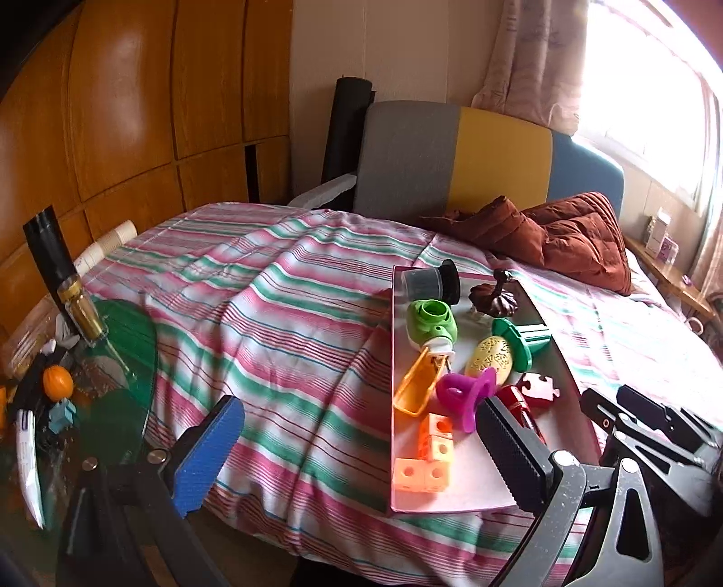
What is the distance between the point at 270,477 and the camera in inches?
7.00

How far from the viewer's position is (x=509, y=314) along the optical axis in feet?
0.968

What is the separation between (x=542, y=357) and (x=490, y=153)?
35.09 inches

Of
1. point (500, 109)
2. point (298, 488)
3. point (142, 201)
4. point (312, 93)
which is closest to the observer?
point (298, 488)

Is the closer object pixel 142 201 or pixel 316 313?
pixel 316 313

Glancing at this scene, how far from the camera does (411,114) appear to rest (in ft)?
2.831

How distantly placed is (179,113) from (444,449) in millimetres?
1124

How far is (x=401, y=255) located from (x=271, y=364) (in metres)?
0.281

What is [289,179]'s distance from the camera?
4.508 feet

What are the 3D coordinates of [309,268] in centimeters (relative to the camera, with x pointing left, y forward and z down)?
(7.6, 41.9, -7.2)

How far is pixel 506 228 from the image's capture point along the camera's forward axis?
0.445m

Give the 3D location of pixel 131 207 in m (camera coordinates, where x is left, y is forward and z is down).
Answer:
(0.703, 0.594, -0.334)

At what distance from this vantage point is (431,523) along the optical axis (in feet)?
0.500

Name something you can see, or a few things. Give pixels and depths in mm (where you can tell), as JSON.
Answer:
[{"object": "bed", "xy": [271, 307], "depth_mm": 345}, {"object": "headboard", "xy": [452, 158], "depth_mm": 876}, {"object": "rust-brown quilt", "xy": [570, 235], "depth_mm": 477}, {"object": "green glass side table", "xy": [122, 361]}, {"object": "box", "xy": [392, 407], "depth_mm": 200}, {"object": "bottle", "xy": [85, 315]}]

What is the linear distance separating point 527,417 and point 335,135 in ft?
4.098

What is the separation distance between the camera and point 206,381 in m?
0.240

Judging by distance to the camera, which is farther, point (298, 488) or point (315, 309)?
point (315, 309)

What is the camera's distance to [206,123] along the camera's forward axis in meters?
0.739
